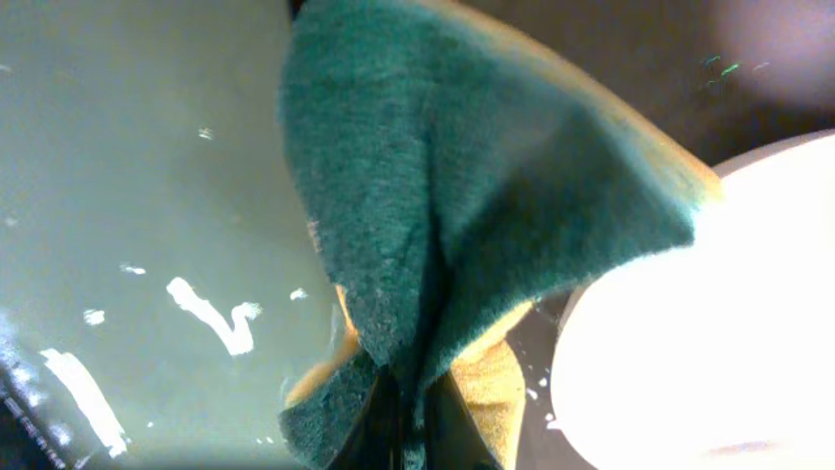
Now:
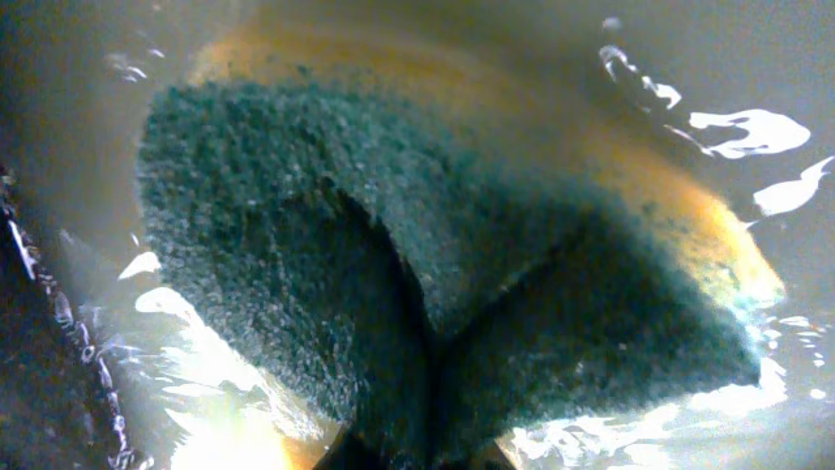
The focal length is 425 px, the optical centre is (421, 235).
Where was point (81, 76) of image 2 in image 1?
out of view
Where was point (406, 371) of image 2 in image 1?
moved
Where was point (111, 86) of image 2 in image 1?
out of view
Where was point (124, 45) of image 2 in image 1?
out of view
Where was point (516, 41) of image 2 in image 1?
out of view
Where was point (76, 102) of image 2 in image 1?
out of view
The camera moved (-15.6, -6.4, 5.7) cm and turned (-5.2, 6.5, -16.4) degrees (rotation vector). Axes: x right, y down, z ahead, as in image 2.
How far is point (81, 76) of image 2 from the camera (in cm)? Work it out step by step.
Same point in image 1: out of view, so can't triangulate
Estimated depth ≈ 7.2 cm
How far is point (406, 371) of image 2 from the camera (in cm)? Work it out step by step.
Same point in image 1: it moved, so can't triangulate
Estimated depth ≈ 7.7 cm
